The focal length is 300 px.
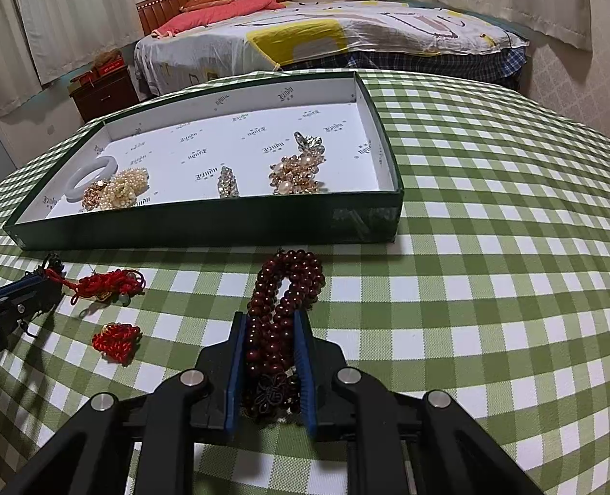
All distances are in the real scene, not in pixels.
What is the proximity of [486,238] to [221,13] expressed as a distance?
2.175 meters

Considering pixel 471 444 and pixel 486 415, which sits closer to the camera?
pixel 471 444

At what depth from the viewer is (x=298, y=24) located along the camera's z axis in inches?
18.71

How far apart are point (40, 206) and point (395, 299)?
33.0cm

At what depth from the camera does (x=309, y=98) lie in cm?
28.8

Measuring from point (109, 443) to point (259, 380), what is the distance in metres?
0.063

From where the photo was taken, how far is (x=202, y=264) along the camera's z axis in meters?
0.159

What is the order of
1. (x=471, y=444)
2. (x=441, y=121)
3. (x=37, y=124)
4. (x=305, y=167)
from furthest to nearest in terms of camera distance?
(x=37, y=124)
(x=441, y=121)
(x=305, y=167)
(x=471, y=444)

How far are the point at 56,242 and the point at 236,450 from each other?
0.206 m

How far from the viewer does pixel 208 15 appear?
1.470 m

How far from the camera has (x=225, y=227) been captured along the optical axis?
15.4 cm

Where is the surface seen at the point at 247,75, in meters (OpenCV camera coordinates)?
(-0.090, -0.293, 0.437)

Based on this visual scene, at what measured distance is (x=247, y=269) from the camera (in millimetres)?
154

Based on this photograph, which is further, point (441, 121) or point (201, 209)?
point (441, 121)

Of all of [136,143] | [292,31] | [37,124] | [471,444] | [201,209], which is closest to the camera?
[471,444]

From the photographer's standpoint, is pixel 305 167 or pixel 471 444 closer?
pixel 471 444

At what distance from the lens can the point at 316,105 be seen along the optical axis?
0.947ft

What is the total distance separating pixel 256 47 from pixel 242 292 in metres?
0.495

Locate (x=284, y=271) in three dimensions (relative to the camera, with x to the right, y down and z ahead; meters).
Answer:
(-0.010, 0.012, 0.147)

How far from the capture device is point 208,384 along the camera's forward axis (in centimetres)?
7.0

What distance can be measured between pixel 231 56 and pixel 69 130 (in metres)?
2.205

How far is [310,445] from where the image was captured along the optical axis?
0.094m

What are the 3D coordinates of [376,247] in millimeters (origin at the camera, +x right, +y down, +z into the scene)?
(38, 0, 156)
